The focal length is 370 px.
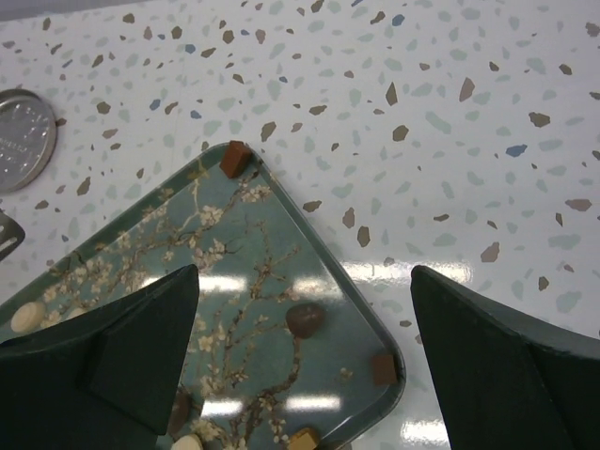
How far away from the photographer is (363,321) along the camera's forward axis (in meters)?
0.336

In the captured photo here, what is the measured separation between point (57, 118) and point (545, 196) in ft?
1.833

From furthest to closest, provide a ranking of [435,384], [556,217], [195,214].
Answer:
[195,214]
[556,217]
[435,384]

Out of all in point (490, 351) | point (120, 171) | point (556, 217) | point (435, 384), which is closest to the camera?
point (490, 351)

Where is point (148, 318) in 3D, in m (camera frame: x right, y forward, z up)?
(-0.043, 0.104, -0.026)

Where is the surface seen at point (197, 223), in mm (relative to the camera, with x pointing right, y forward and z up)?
(-107, 391, 2)

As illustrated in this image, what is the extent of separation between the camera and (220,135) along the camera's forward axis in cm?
41.6

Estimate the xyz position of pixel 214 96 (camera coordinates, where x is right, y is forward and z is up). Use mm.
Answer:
(-98, 429, 148)

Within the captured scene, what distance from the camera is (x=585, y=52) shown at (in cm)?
35.3

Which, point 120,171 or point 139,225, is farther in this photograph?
point 120,171

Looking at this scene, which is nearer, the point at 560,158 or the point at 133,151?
the point at 560,158

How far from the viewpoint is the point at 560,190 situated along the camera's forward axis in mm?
330

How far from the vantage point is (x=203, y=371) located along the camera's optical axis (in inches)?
13.85

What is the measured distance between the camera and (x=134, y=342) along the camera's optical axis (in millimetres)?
96

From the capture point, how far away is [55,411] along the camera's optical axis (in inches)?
2.63

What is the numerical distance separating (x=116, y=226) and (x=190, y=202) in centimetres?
8.4

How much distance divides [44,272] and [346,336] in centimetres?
32.7

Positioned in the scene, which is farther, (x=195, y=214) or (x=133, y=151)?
(x=133, y=151)

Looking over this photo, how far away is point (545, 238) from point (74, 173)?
509 millimetres

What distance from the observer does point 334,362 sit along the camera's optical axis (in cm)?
33.2

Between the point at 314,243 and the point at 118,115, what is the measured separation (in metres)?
0.294

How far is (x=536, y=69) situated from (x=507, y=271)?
0.206 m

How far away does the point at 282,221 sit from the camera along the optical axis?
1.223 feet
